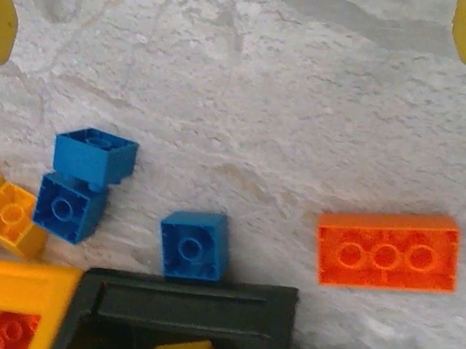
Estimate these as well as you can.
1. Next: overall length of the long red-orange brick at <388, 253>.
2.5 inches
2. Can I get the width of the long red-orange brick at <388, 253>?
1.4 inches
